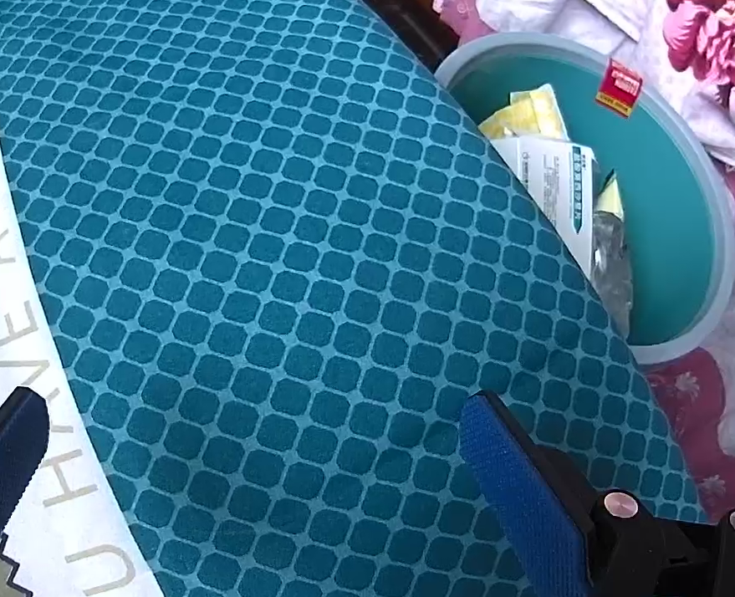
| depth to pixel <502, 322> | 17.3 centimetres. |
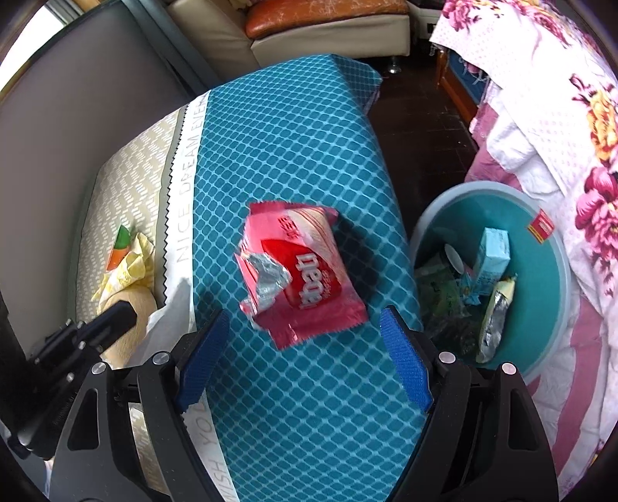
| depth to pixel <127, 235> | 23.4 centimetres. |
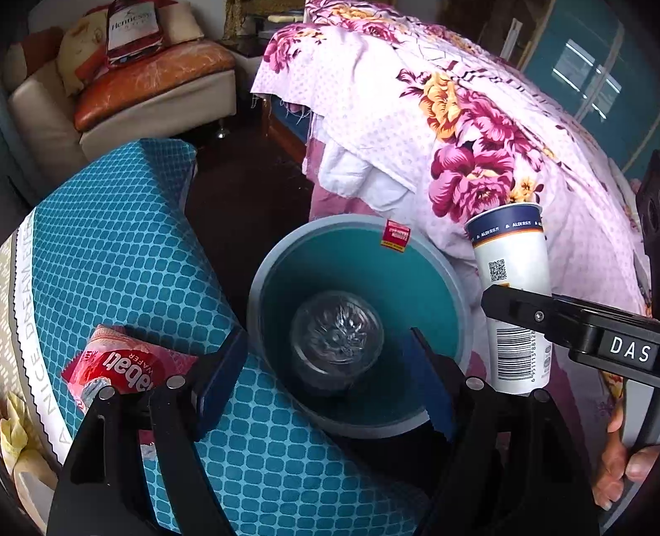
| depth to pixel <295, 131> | 55.5 centimetres. |
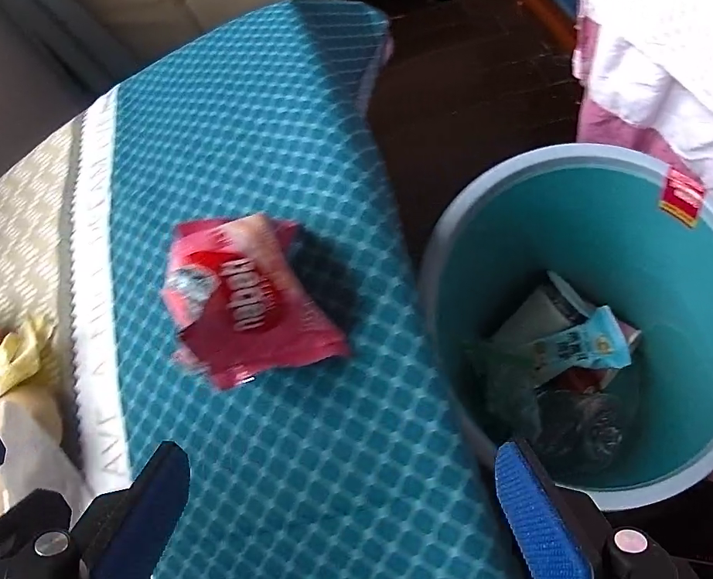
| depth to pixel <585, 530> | 7.8 centimetres. |
